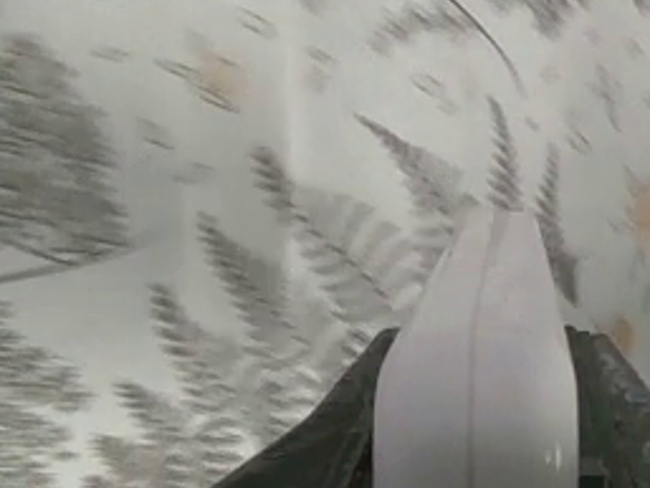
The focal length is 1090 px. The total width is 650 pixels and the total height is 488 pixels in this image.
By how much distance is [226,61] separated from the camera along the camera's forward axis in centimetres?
23.7

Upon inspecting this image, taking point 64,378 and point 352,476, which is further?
point 64,378

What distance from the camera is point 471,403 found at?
0.09 m

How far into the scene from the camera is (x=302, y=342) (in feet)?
0.85

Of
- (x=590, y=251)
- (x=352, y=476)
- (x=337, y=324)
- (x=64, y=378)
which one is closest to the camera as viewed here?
(x=352, y=476)

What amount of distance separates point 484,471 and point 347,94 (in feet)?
0.59

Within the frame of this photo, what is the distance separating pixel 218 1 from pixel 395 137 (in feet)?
0.19

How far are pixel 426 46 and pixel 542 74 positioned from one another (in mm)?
43

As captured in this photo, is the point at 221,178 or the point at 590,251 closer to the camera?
the point at 221,178

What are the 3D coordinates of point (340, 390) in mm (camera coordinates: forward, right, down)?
(123, 2, 16)

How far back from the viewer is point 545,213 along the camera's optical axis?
303mm

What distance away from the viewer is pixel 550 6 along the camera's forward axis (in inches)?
11.49

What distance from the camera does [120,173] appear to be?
22.8 centimetres

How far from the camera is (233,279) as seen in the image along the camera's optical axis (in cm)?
24.7

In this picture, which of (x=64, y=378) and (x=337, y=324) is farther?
(x=337, y=324)

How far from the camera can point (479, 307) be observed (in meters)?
0.10

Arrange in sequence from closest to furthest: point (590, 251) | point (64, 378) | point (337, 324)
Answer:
point (64, 378) → point (337, 324) → point (590, 251)

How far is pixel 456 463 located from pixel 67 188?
0.15m

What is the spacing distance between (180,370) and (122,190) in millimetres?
42

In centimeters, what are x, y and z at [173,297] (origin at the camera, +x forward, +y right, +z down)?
(23.9, -3.1, 1.1)

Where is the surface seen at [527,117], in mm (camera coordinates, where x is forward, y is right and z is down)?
(293, 56, -35)

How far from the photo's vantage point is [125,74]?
22.4 cm

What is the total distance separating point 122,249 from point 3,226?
2.4 centimetres
